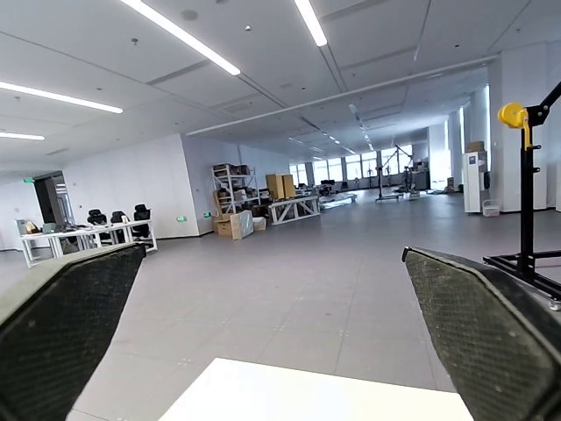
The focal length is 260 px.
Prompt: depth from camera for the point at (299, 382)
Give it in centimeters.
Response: About 44.9 cm

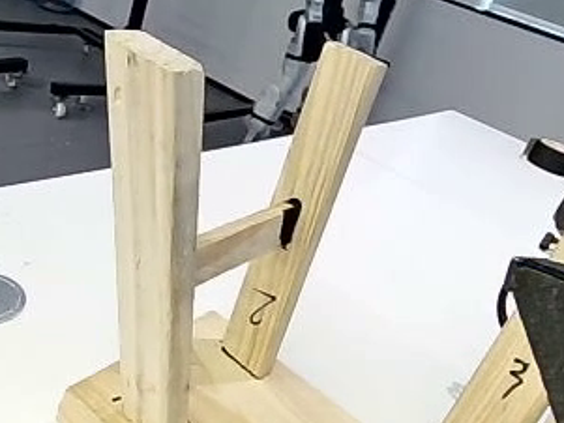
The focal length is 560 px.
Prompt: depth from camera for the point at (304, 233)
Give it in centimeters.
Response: About 34.6 cm

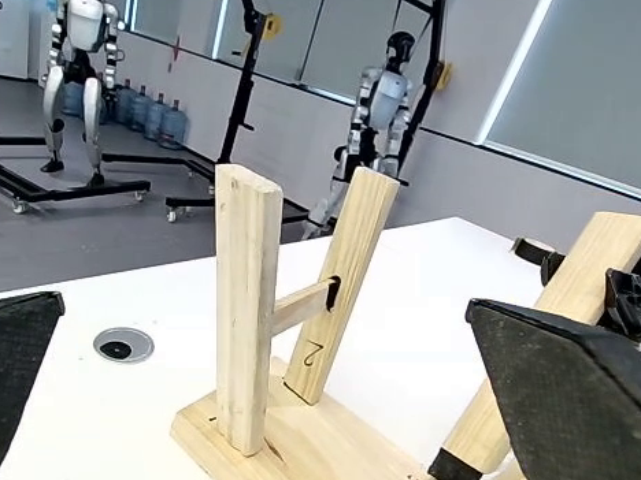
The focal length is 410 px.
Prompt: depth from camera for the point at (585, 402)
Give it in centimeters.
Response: About 6.4 cm

